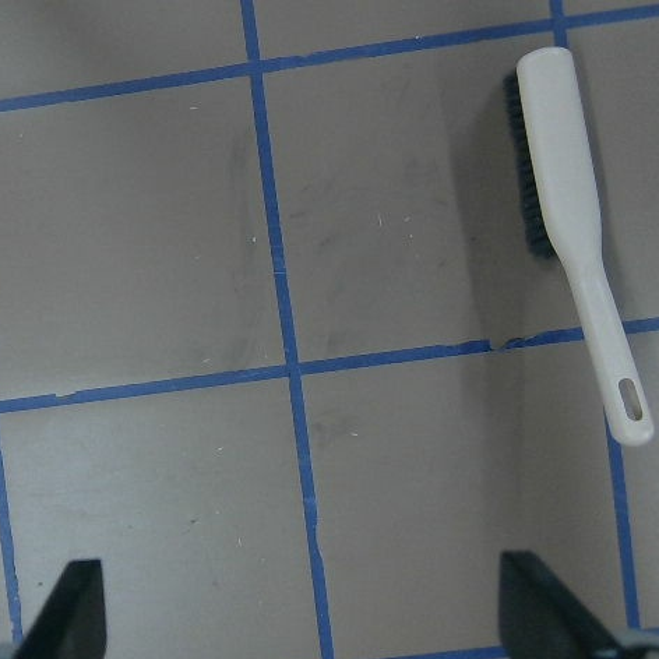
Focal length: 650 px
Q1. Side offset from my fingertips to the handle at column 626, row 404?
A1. Right: 0.230 m

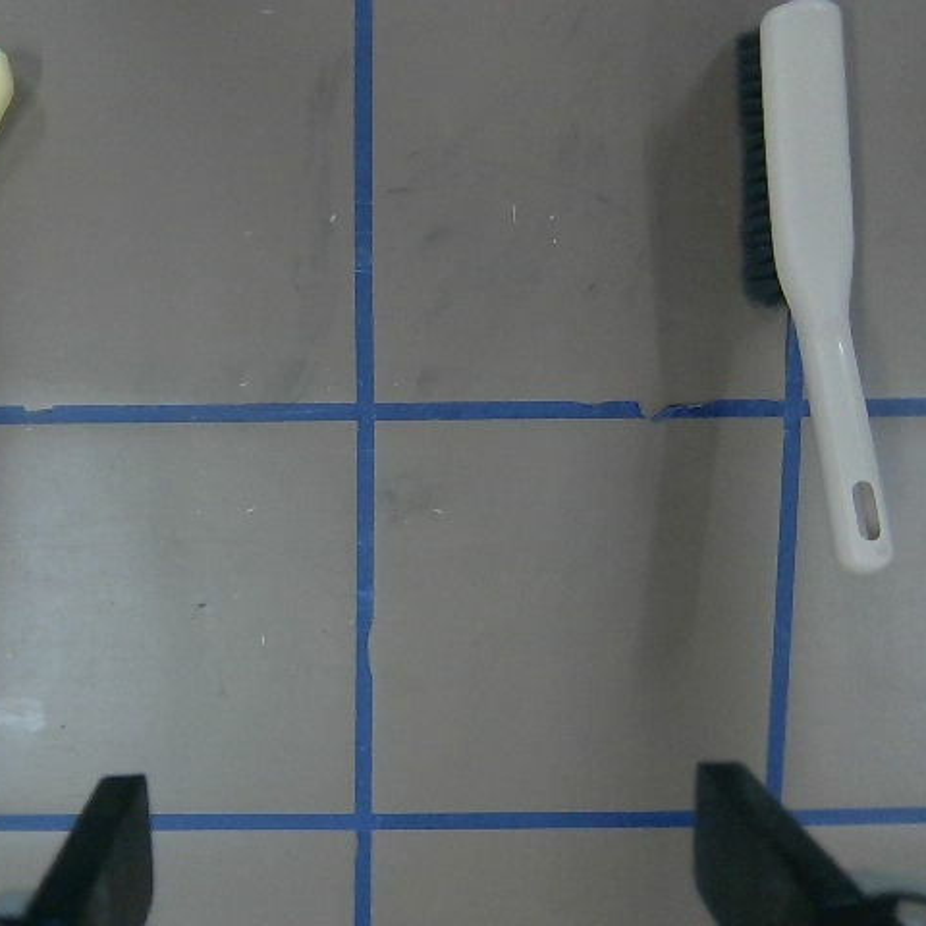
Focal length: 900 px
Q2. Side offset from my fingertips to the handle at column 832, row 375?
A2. Right: 0.219 m

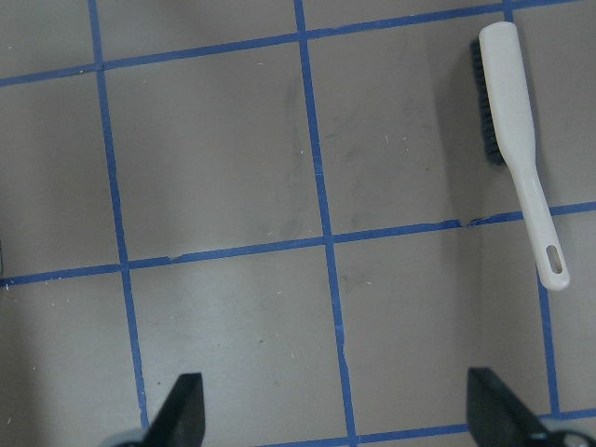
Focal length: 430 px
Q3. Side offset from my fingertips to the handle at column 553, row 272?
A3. Right: 0.226 m

